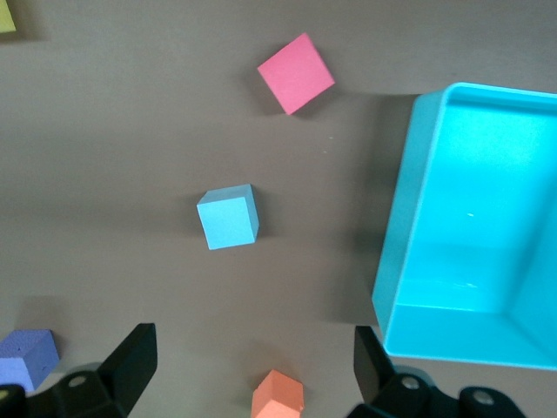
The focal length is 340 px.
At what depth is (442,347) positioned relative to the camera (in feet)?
1.416

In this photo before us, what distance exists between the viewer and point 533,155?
43.8cm

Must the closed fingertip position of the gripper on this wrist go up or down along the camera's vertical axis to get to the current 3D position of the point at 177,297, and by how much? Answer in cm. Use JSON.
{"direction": "down", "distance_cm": 7.2}

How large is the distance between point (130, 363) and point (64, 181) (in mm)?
415

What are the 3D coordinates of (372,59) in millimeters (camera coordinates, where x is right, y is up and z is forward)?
(111, 181, 402)

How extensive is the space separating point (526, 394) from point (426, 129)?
525 millimetres

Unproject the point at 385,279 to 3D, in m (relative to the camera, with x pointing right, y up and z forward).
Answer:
(0.139, -0.092, 0.445)

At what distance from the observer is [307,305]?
512 millimetres

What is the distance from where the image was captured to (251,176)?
1.471ft

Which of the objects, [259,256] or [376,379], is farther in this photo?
[259,256]

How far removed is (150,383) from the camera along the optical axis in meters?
0.563

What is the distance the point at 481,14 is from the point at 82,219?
570 millimetres

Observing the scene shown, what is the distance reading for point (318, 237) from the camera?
476 mm

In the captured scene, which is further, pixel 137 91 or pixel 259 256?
pixel 259 256

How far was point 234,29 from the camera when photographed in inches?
15.43

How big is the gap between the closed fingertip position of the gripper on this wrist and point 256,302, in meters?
0.357

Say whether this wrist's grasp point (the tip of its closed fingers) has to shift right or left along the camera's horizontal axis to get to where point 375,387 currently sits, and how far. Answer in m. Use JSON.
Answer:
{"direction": "right", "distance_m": 0.043}

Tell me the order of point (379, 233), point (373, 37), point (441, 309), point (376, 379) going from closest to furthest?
point (376, 379) → point (373, 37) → point (379, 233) → point (441, 309)

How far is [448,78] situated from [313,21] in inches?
7.02

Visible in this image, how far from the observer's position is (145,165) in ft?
1.456

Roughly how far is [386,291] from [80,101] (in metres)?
0.457

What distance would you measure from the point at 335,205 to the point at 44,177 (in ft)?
1.294

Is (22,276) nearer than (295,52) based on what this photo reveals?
No

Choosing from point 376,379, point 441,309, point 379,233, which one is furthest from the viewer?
point 441,309

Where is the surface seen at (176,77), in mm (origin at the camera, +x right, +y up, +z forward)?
(-128, 163, 409)

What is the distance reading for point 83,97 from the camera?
416 mm

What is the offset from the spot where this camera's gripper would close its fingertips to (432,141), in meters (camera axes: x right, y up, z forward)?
(0.166, 0.130, 0.180)
